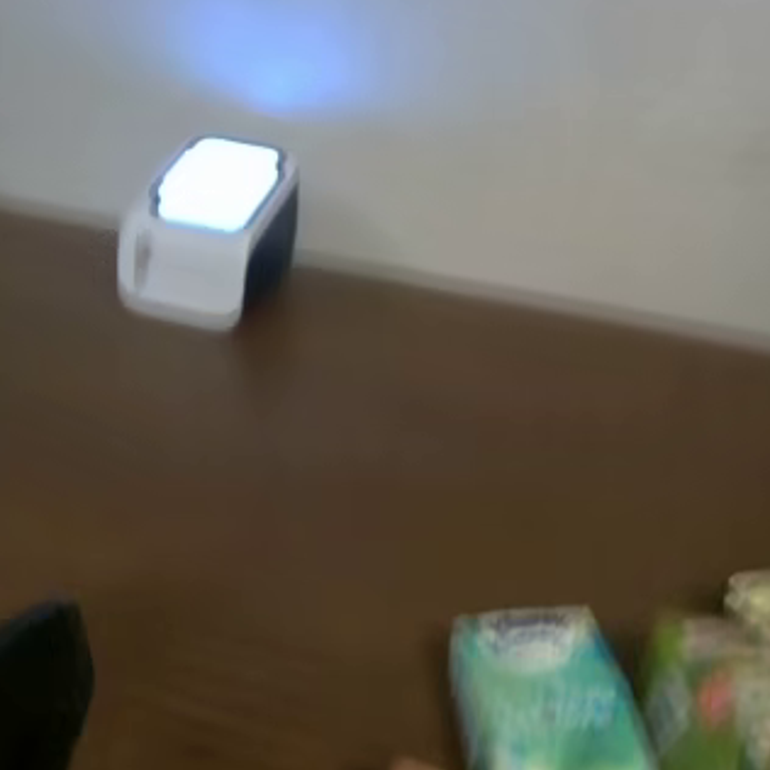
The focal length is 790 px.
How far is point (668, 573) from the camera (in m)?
0.38
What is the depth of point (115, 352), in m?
0.49
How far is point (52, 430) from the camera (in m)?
0.41
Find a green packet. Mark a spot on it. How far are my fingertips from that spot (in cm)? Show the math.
Where the fingertips would meet: at (468, 643), depth ≈ 9.5 cm
Green packet: at (544, 700), depth ≈ 26.8 cm
Forward = object depth - fingertip depth = 26.8 - 9.5 = 17.3 cm
Right of the fingertips ≈ 2.5 cm
Down from the fingertips ≈ 8.3 cm
Total distance = √(forward² + right² + down²) = √(17.3² + 2.5² + 8.3²) = 19.4 cm
